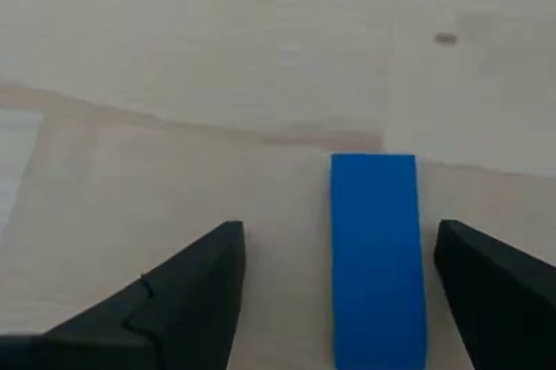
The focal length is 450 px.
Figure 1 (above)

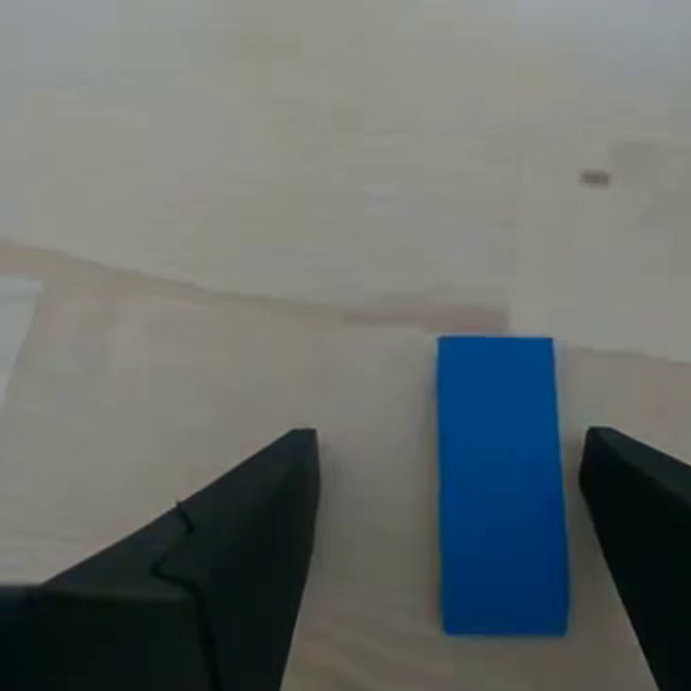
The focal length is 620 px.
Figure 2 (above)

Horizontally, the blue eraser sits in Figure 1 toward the right.
